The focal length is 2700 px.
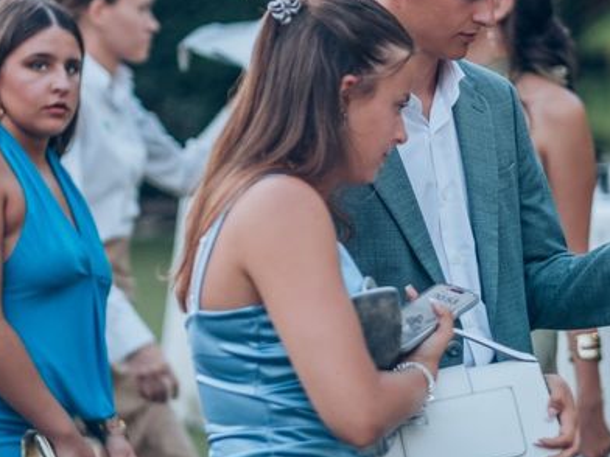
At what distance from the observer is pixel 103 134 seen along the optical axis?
8354mm

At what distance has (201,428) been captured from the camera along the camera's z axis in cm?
1433

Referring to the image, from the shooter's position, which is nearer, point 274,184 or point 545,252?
point 274,184

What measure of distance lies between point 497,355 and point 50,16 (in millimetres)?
1873

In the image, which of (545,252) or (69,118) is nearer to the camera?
(545,252)

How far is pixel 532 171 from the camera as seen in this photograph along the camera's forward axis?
5.53 m

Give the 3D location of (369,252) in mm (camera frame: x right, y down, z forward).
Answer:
(122, 46, 5105)

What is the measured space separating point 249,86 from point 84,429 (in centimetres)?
215

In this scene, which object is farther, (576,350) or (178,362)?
(178,362)

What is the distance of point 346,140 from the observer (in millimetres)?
4398

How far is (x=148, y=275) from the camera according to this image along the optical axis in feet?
80.8

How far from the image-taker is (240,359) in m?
4.26

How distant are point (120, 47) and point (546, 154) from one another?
2.14m

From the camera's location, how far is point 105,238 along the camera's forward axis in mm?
8394

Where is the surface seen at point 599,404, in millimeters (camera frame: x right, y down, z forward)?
(800, 480, 7313)

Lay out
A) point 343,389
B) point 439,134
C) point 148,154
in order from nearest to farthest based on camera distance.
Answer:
1. point 343,389
2. point 439,134
3. point 148,154

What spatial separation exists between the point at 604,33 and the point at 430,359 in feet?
83.7

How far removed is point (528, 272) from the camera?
5.51m

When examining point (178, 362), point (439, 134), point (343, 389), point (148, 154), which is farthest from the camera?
point (178, 362)

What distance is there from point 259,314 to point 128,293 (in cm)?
454

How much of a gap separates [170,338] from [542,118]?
7.46 m

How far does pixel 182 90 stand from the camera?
30.9 metres

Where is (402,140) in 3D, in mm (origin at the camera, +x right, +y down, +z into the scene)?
(162, -147, 4506)
